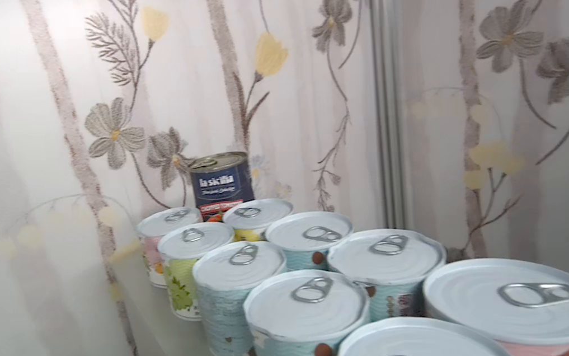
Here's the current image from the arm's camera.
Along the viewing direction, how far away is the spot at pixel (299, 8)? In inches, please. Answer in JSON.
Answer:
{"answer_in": 30.1}
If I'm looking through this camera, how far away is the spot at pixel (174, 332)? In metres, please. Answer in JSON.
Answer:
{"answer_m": 0.318}
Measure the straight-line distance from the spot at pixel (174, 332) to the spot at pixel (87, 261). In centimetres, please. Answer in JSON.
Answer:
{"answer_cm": 30.5}
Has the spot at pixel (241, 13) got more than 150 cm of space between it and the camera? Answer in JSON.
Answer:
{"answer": false}
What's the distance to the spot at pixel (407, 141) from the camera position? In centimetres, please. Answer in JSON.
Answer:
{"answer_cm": 92.7}
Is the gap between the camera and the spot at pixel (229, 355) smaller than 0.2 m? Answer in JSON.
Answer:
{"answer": false}
